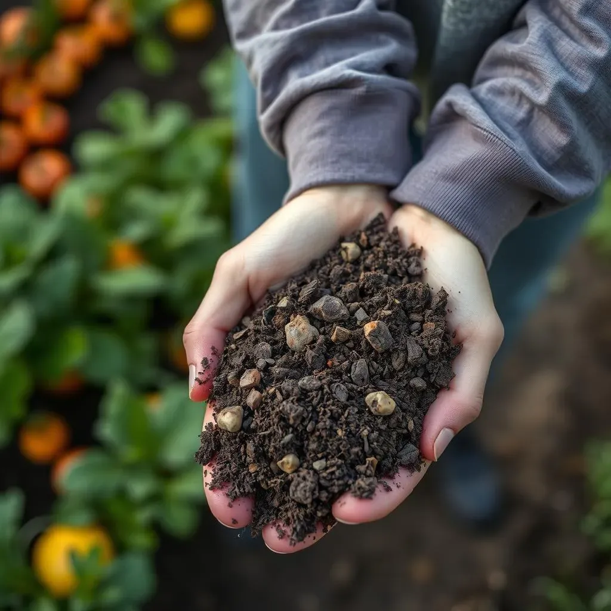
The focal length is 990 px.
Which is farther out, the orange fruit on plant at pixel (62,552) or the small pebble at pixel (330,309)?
I think the orange fruit on plant.

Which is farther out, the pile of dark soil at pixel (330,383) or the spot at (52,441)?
I think the spot at (52,441).

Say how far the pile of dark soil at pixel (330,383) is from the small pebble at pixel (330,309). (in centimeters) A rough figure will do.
Straight line: 5 centimeters.

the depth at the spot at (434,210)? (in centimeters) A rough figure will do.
59 centimeters, roughly.

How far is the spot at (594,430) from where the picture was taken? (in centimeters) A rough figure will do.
Somewhere near 99 centimeters.

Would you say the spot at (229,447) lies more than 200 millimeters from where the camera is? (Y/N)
Y

